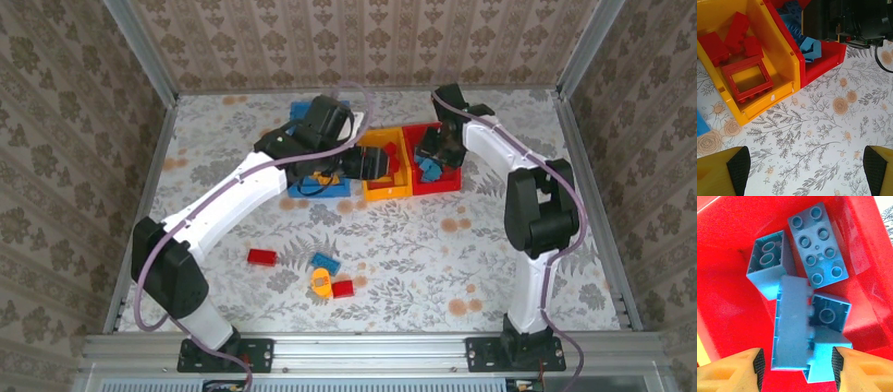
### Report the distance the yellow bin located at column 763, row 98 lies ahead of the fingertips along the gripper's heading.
16.2 cm

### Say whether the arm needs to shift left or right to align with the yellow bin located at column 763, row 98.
Left

